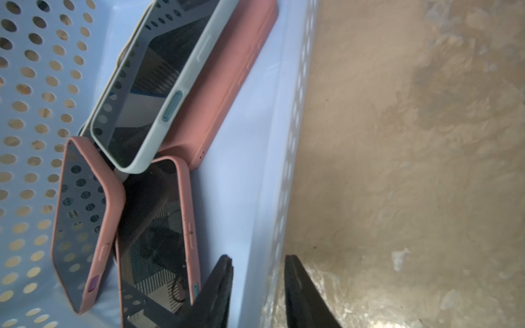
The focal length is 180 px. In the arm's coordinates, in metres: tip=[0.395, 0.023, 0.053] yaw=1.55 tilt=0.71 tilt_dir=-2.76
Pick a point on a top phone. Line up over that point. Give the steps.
Top phone: pixel (179, 29)
Spot straight below the gripper: (278, 248)
Offset right in the image ≈ -0.059 m
Offset up in the image ≈ 0.145 m
Image right, in the arm's axes = (cos(yaw), sin(yaw)) = (cos(1.55), sin(1.55)) = (0.021, 1.000)
Image up, in the arm's axes = (-sin(yaw), cos(yaw)) = (-1.000, 0.021)
Move = offset right × image right + offset up × image up = -0.059 × (0.021, 1.000) + 0.145 × (-1.000, 0.021) = (-0.146, -0.056) m
New position = tip + move = (0.395, 0.023) + (-0.146, -0.056) = (0.249, -0.033) m
Length of the move = √((-0.146)² + (-0.056)²) = 0.156 m
Lined up already (within 0.02 m)? 0.156 ≥ 0.02, so no
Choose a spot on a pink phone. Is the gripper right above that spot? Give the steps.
Pink phone: pixel (155, 244)
Spot straight below the gripper: (278, 248)
Offset right in the image ≈ -0.095 m
Offset up in the image ≈ 0.000 m
Image right, in the arm's axes = (cos(yaw), sin(yaw)) = (cos(1.55), sin(1.55)) = (0.021, 1.000)
Image up, in the arm's axes = (-sin(yaw), cos(yaw)) = (-1.000, 0.021)
Move = offset right × image right + offset up × image up = -0.095 × (0.021, 1.000) + 0.000 × (-1.000, 0.021) = (-0.002, -0.095) m
New position = tip + move = (0.395, 0.023) + (-0.002, -0.095) = (0.393, -0.072) m
Length of the move = √((-0.002)² + (-0.095)²) = 0.095 m
Lined up (within 0.02 m)? 0.095 ≥ 0.02, so no
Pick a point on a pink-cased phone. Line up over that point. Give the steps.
Pink-cased phone: pixel (92, 196)
Spot straight below the gripper: (278, 248)
Offset right in the image ≈ -0.157 m
Offset up in the image ≈ 0.034 m
Image right, in the arm's axes = (cos(yaw), sin(yaw)) = (cos(1.55), sin(1.55)) = (0.021, 1.000)
Image up, in the arm's axes = (-sin(yaw), cos(yaw)) = (-1.000, 0.021)
Move = offset right × image right + offset up × image up = -0.157 × (0.021, 1.000) + 0.034 × (-1.000, 0.021) = (-0.037, -0.156) m
New position = tip + move = (0.395, 0.023) + (-0.037, -0.156) = (0.358, -0.133) m
Length of the move = √((-0.037)² + (-0.156)²) = 0.160 m
Lined up already (within 0.02 m)? 0.160 ≥ 0.02, so no
